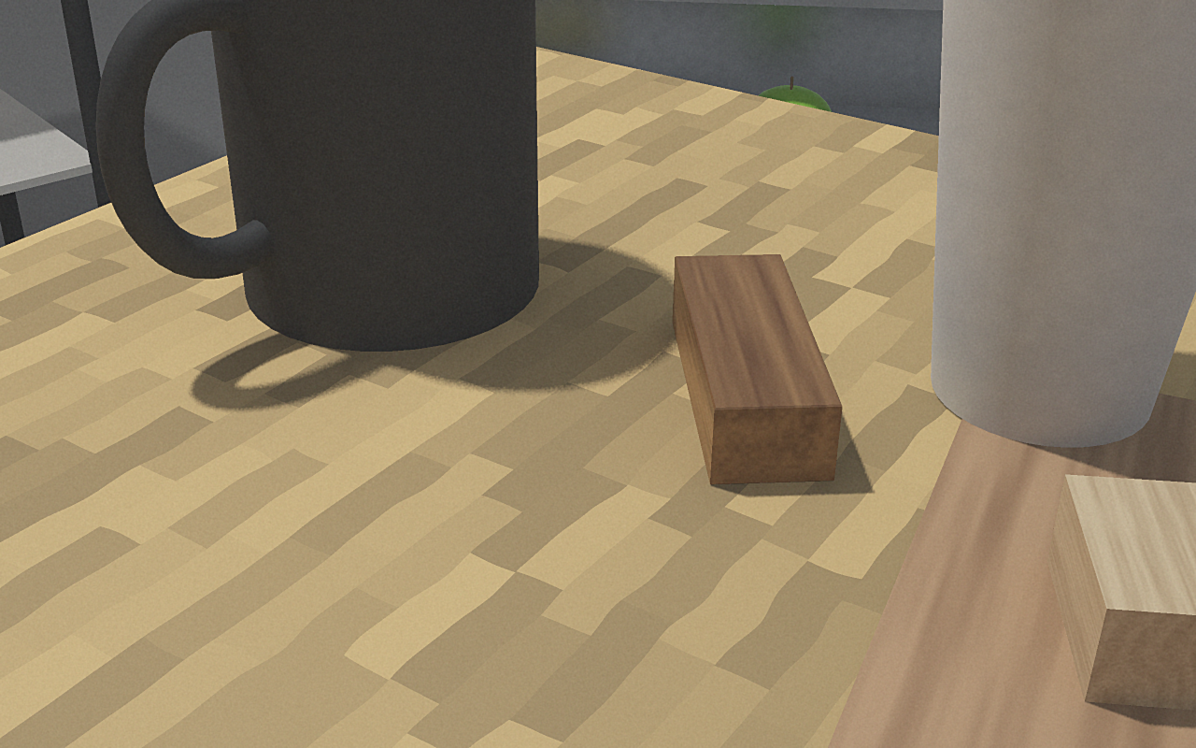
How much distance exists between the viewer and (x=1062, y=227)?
0.940ft

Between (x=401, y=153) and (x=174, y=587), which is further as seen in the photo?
(x=401, y=153)

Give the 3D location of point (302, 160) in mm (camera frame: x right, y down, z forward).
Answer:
(-68, -49, 329)

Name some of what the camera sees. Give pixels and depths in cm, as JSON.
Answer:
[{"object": "mug", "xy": [349, 162], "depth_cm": 32.7}]

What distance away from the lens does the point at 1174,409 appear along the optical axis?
33.1 cm

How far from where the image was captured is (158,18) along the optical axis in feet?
1.00

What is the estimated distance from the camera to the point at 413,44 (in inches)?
12.43

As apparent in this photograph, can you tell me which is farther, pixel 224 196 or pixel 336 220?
pixel 224 196

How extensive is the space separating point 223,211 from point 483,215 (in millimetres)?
115

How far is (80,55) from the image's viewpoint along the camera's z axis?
120.8 cm

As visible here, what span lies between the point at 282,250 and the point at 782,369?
12.5 cm

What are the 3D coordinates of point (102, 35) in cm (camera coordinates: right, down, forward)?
(-90.1, -61.4, 260.2)

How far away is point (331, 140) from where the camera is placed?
0.33 m

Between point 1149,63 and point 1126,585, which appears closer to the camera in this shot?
point 1126,585

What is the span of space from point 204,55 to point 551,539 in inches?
94.41

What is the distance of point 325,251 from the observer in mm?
340

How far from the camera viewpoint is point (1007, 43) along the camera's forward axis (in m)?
0.28

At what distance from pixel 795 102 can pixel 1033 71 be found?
2.897 feet
